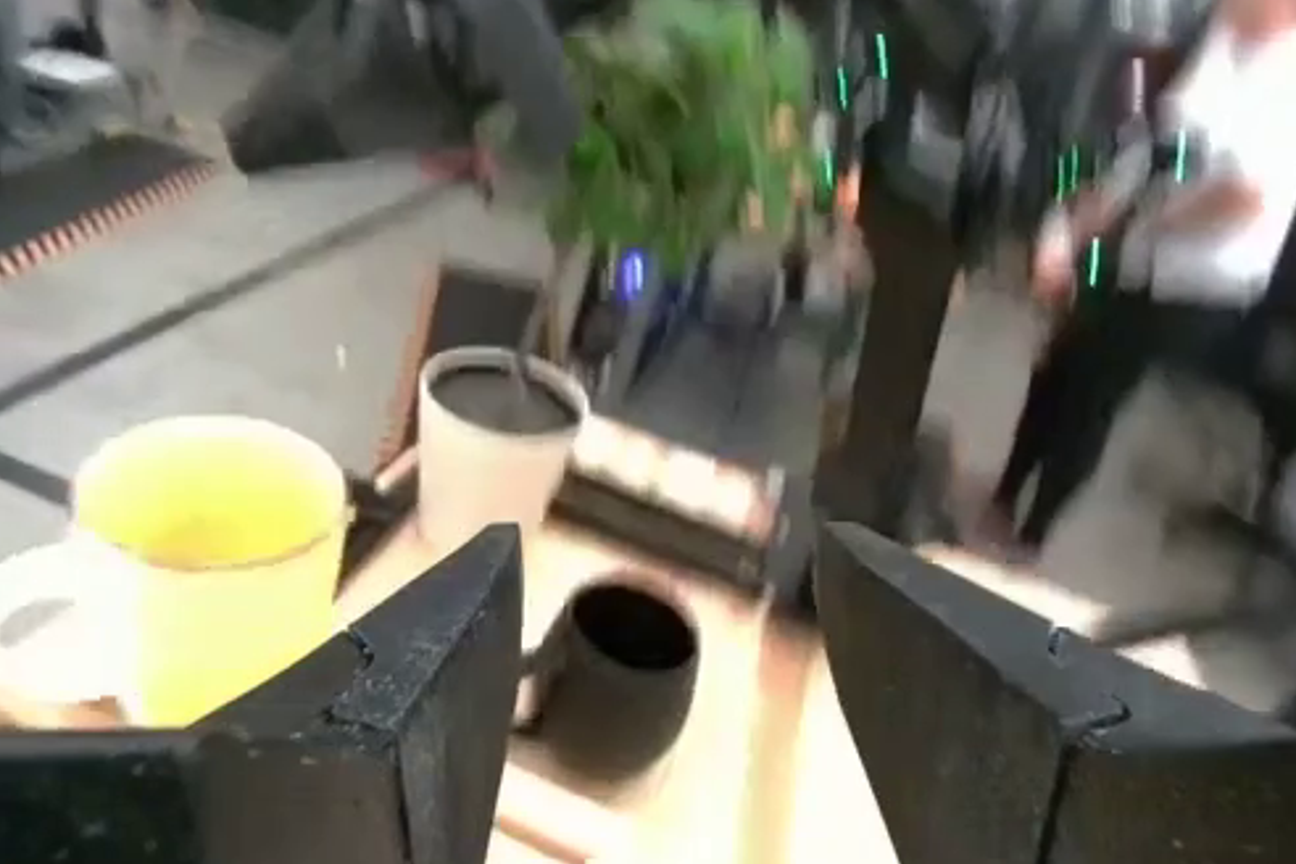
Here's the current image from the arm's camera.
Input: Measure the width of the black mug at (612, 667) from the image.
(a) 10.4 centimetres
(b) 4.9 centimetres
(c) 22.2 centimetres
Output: a
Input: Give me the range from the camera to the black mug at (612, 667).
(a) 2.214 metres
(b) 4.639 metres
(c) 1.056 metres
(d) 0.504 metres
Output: d
